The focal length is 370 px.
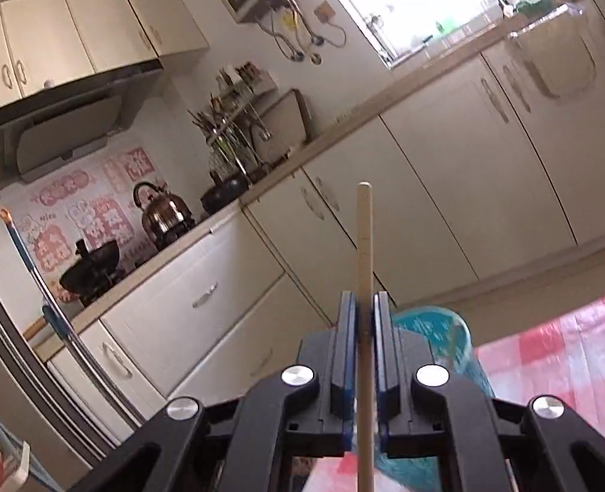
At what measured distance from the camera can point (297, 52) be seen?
5.370 ft

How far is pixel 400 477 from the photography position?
0.740 feet

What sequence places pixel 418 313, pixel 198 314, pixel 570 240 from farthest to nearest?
1. pixel 198 314
2. pixel 570 240
3. pixel 418 313

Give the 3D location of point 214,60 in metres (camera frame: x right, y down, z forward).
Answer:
(-0.544, -1.045, 1.908)

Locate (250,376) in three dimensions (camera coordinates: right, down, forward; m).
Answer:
(-0.208, 0.491, 1.329)

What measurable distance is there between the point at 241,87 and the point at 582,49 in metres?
1.587

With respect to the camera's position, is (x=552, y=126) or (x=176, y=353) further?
(x=176, y=353)

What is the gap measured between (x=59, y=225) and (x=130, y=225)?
1.273 ft

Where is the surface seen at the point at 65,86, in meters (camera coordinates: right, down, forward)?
(-0.984, -0.591, 1.155)

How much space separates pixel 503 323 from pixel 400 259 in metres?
0.441

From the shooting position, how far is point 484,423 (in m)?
0.062

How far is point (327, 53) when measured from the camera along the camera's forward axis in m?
1.577

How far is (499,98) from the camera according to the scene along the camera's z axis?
2.765 feet

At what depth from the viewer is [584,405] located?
23.9 cm

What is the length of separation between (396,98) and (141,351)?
1.133 metres

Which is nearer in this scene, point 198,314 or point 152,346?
point 152,346

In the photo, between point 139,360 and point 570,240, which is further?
point 139,360

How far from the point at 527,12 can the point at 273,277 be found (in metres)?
1.344

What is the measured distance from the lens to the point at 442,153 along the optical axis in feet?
3.349

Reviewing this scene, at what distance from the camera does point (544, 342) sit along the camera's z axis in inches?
13.34

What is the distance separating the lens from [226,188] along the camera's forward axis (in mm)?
1688

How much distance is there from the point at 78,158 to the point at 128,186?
0.324m

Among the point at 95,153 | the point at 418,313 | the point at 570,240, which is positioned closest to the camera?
the point at 418,313
